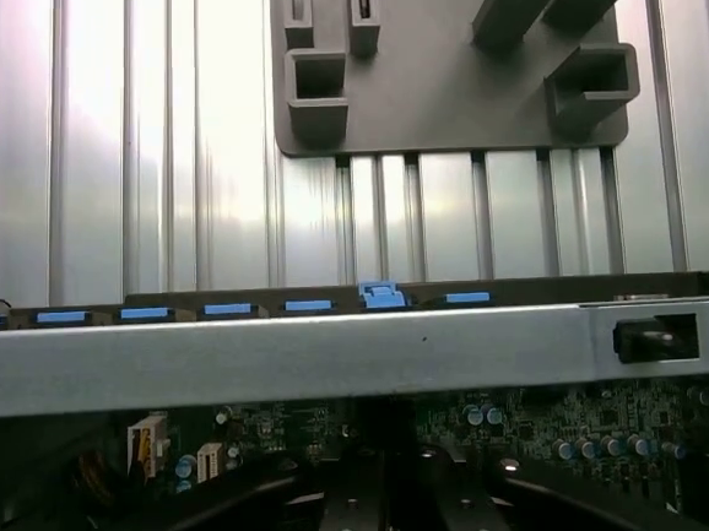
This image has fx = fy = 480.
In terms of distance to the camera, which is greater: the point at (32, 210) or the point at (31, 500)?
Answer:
That would be the point at (32, 210).
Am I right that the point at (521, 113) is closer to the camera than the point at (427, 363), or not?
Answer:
no
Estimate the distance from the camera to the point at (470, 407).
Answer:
About 9.9 inches from the camera.
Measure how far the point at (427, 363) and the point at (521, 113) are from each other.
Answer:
The distance is about 9.2 inches.
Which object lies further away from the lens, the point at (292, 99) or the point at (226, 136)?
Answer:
That would be the point at (226, 136).
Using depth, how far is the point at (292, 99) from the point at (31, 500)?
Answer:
That's roughly 7.7 inches.
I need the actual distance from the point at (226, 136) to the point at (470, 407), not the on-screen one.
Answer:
Around 7.9 inches.
